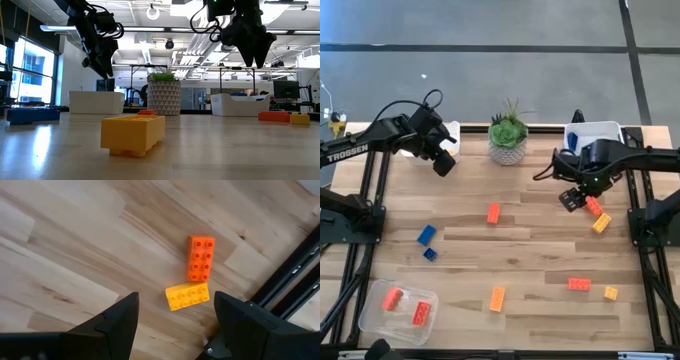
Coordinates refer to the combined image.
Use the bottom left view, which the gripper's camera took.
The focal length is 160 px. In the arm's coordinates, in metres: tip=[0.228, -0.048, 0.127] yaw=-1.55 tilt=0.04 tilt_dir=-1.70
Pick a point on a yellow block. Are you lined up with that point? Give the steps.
Yellow block: at (187, 295)
Where the gripper would land: (165, 249)
Error right in the picture ≈ 0.033 m
Error up in the picture ≈ -0.069 m
Picture right, in the arm's axes = (cos(yaw), sin(yaw)) = (cos(-1.55), sin(-1.55)) = (0.021, -1.000)
Picture up, in the arm's axes = (-sin(yaw), cos(yaw)) = (1.000, 0.021)
Move = error right × picture right + error up × picture up = 0.033 × (0.021, -1.000) + (-0.069) × (1.000, 0.021) = (-0.068, -0.034) m
Target = tip + move = (0.228, -0.048) + (-0.068, -0.034) = (0.160, -0.082) m
Length of the move = √((-0.068)² + (-0.034)²) = 0.076 m
Lined up (within 0.02 m)? 0.076 ≥ 0.02, so no
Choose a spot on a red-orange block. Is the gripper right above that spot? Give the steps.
Red-orange block: at (201, 257)
Where the gripper would land: (165, 249)
Error right in the picture ≈ 0.049 m
Error up in the picture ≈ -0.009 m
Picture right, in the arm's axes = (cos(yaw), sin(yaw)) = (cos(-1.55), sin(-1.55)) = (0.021, -1.000)
Picture up, in the arm's axes = (-sin(yaw), cos(yaw)) = (1.000, 0.021)
Move = error right × picture right + error up × picture up = 0.049 × (0.021, -1.000) + (-0.009) × (1.000, 0.021) = (-0.008, -0.049) m
Target = tip + move = (0.228, -0.048) + (-0.008, -0.049) = (0.220, -0.097) m
Length of the move = √((-0.008)² + (-0.049)²) = 0.050 m
Lined up (within 0.02 m)? 0.050 ≥ 0.02, so no
